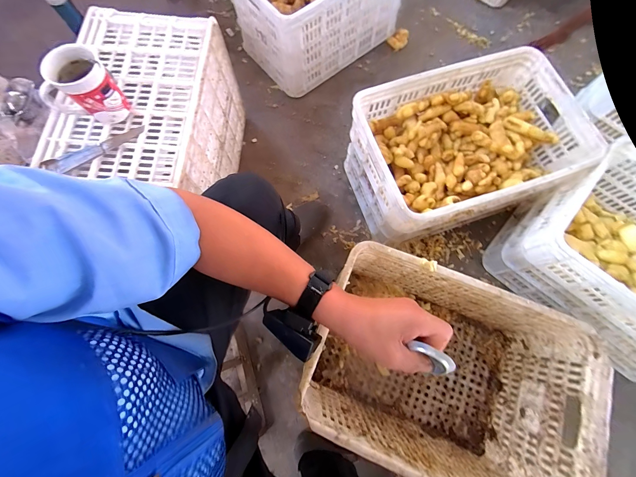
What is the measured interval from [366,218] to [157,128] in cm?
60.2

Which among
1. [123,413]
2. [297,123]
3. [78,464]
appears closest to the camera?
[78,464]

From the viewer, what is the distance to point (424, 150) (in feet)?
2.48

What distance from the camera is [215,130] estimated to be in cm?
71.1

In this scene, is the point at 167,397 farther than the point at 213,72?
No

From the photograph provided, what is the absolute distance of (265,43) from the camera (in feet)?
3.01

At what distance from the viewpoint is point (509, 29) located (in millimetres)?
1133

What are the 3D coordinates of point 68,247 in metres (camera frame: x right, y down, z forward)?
(-0.167, 0.006, 0.183)

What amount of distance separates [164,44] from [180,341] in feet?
2.19

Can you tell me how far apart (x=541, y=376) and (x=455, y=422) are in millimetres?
248

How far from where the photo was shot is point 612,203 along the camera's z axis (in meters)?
0.76

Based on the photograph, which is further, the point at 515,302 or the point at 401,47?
the point at 401,47

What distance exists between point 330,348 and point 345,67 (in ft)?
3.28

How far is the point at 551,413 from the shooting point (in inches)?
22.20

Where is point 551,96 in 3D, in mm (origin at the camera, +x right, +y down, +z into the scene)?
(592, -360, 691)

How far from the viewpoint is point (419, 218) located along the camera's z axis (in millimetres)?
577

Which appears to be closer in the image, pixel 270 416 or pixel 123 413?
pixel 123 413

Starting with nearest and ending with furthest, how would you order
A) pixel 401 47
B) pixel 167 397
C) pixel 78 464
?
1. pixel 78 464
2. pixel 167 397
3. pixel 401 47

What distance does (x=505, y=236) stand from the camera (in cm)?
81.1

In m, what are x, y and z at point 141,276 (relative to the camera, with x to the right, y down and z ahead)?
(-0.151, 0.033, 0.233)

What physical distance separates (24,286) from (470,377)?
90.6cm

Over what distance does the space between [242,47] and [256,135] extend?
398mm

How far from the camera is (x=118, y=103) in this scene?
541 millimetres
